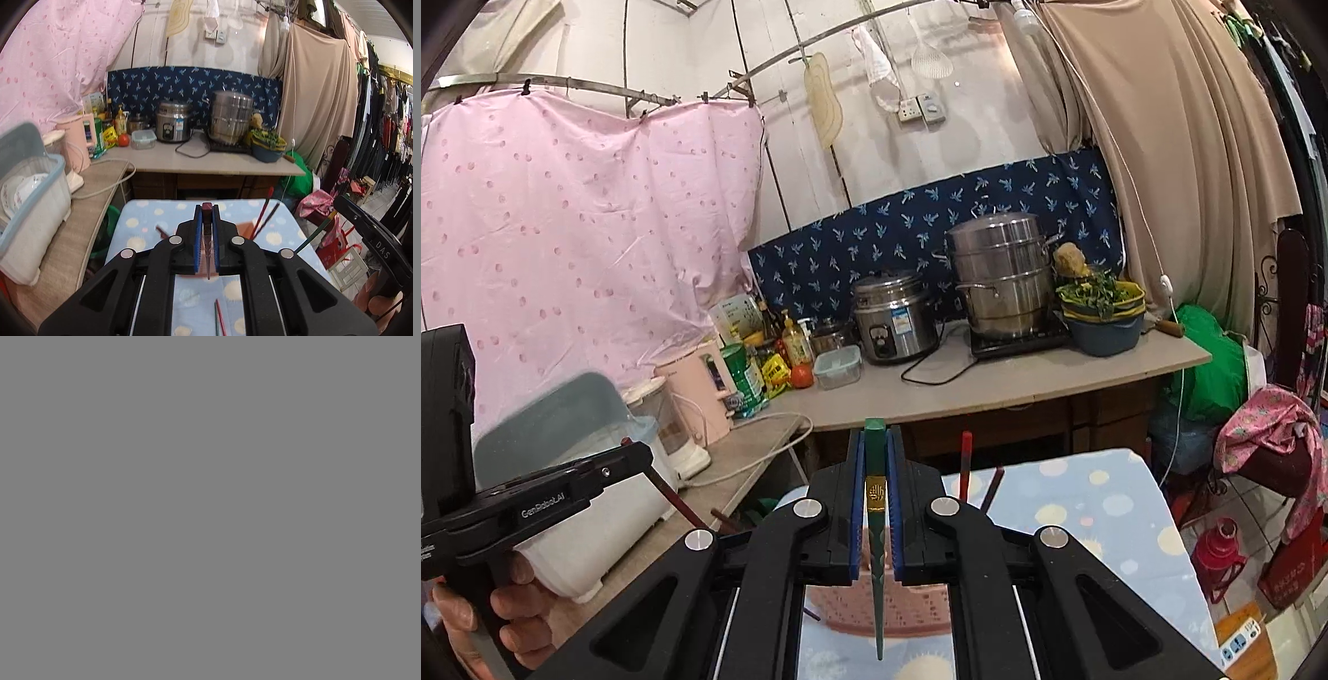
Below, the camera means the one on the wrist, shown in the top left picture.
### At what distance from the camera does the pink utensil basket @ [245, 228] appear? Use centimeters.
About 37.0 centimeters from the camera.

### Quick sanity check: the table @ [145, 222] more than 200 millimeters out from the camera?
yes

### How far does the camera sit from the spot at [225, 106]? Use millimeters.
I'd say 867 millimeters.

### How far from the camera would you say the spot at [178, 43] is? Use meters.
Around 0.977 meters.

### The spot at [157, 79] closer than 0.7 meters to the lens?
no

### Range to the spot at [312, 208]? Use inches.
39.4 inches or so.

